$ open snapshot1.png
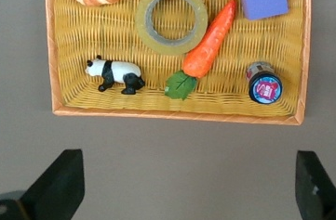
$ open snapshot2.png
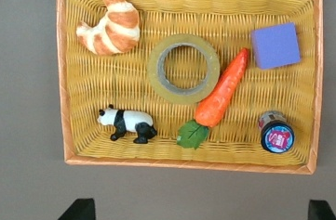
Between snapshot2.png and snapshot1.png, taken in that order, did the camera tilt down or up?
down
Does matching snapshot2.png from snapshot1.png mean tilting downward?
no
